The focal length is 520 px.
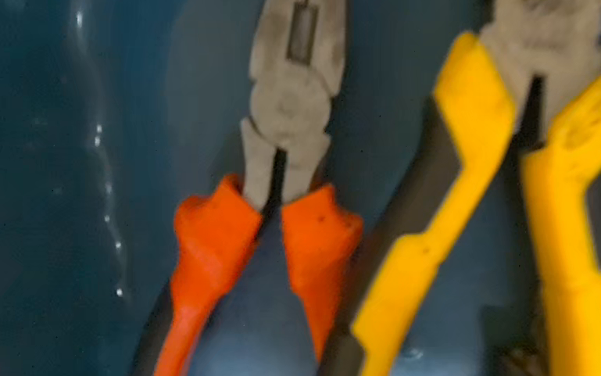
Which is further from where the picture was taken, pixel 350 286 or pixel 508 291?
pixel 508 291

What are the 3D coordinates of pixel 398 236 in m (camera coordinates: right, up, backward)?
(0.018, -0.008, -0.090)

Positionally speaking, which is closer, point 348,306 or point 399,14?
point 348,306

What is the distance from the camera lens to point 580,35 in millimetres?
87

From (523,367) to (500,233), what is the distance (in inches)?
1.13

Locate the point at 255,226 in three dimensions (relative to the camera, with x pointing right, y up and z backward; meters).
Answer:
(-0.009, -0.008, -0.111)

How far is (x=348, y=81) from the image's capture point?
0.118m

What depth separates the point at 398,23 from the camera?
115mm

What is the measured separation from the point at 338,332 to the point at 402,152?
4.5cm

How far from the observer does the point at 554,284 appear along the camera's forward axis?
0.088m

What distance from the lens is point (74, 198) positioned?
0.124 m

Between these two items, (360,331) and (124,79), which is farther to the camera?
(124,79)

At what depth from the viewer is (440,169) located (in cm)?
8.9

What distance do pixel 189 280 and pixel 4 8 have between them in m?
0.059

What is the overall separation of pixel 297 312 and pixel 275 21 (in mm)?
60

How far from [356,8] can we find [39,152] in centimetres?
7.2

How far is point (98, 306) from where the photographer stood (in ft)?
0.414

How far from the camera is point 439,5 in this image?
0.369 ft

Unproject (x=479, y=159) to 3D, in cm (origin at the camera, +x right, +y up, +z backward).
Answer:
(3.2, 0.5, -8.8)

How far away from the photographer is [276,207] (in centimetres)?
11.4

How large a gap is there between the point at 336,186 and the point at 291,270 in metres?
0.022
